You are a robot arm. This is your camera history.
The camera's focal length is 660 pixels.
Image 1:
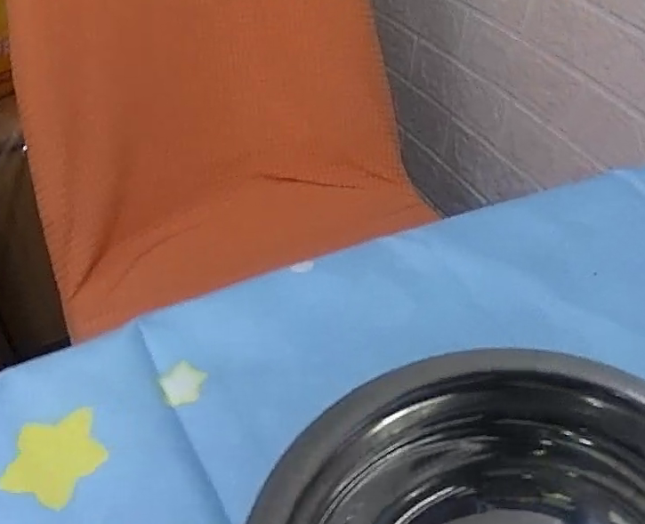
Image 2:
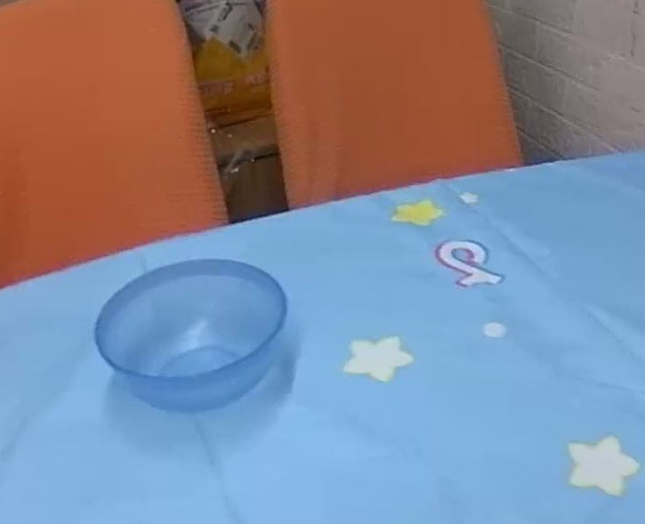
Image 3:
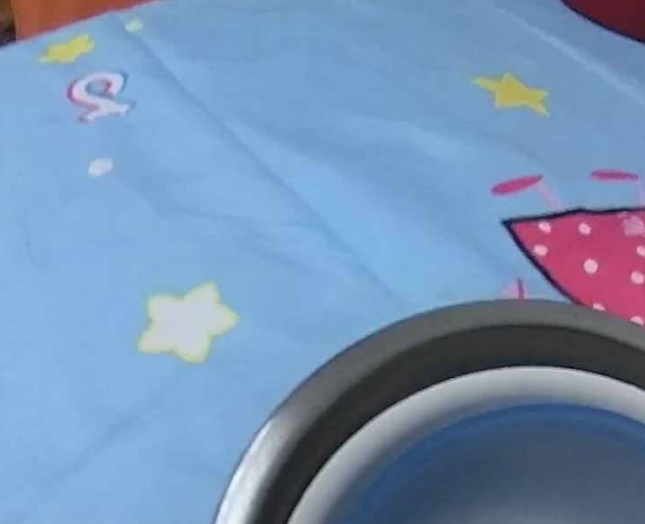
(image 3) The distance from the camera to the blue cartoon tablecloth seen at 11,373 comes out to 9.1 inches.
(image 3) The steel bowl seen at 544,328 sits 5.4 inches from the camera.
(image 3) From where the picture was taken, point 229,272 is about 10.7 inches away.
